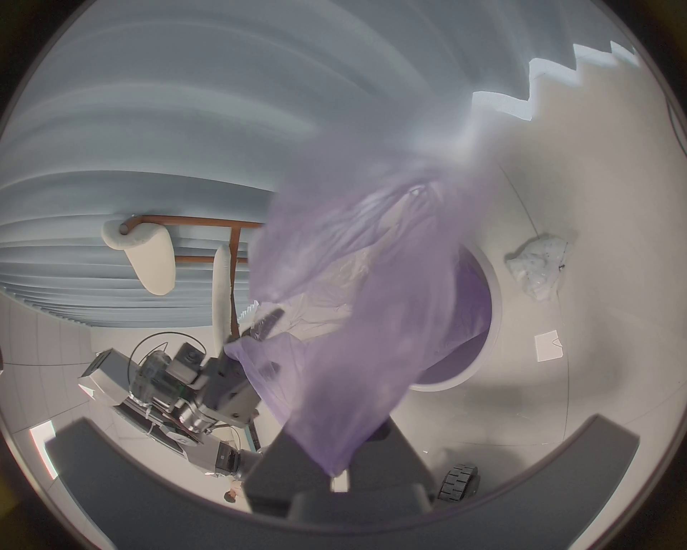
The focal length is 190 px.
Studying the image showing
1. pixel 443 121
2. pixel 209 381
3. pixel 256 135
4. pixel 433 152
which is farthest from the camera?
pixel 433 152

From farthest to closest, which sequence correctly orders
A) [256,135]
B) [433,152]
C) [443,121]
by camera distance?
1. [433,152]
2. [256,135]
3. [443,121]

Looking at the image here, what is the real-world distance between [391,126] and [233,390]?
56.3cm

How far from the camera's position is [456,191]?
37.5 cm

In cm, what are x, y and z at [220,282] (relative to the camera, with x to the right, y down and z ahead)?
(-29.7, 1.2, 40.9)

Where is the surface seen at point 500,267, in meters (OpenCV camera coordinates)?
(0.332, -0.021, 0.311)

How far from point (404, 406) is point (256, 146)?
0.800m

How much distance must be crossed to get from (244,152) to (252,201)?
0.623 ft

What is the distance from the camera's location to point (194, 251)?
0.641 metres

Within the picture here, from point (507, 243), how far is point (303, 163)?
510mm

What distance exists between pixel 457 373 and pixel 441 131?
1.585ft

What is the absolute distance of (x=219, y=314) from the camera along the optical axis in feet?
1.269

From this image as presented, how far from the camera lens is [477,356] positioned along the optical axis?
0.162m

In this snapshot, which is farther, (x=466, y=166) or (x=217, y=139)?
(x=466, y=166)

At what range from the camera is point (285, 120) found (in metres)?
0.294

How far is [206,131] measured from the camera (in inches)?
10.63

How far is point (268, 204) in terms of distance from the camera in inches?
21.67

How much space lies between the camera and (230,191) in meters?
0.475

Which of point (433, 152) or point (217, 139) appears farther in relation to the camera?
point (433, 152)

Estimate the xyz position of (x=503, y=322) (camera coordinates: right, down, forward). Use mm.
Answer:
(340, 93, 304)

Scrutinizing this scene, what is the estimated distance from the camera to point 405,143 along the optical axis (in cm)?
39.4

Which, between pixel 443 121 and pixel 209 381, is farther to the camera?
pixel 443 121

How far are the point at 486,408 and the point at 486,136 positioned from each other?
2.099 ft
